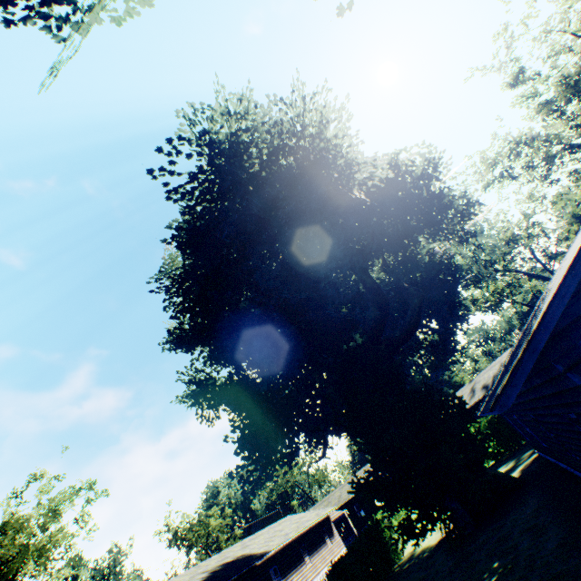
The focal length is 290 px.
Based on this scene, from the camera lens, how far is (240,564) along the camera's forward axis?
21.2 meters

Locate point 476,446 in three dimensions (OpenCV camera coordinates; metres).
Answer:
(10.21, 8.56, 15.98)

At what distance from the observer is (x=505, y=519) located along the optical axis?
12734 millimetres

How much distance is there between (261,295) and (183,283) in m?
6.47

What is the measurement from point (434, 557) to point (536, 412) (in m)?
10.8

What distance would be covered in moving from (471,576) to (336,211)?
17582mm

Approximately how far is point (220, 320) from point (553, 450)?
20.2 m

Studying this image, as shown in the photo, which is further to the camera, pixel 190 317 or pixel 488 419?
pixel 488 419

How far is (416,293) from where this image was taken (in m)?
21.1

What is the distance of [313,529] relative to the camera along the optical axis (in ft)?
98.5

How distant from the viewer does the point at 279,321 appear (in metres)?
21.0

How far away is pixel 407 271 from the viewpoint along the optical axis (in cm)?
2180

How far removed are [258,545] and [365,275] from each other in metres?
25.3

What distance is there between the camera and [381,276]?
83.3 ft

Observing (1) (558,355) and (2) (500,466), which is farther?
(2) (500,466)

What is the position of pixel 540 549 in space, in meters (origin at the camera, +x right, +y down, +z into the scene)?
(7.63, 7.90, 8.86)

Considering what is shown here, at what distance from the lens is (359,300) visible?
24.0 metres

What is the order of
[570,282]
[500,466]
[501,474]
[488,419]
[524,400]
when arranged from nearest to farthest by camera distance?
[570,282] → [524,400] → [501,474] → [500,466] → [488,419]

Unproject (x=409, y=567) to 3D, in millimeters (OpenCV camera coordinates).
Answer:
(6398, 14865, 15570)

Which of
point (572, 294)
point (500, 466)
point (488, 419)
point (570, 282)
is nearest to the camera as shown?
point (570, 282)

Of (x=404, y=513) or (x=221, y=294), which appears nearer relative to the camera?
(x=221, y=294)

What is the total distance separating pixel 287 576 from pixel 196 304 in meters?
23.3

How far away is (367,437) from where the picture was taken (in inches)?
680
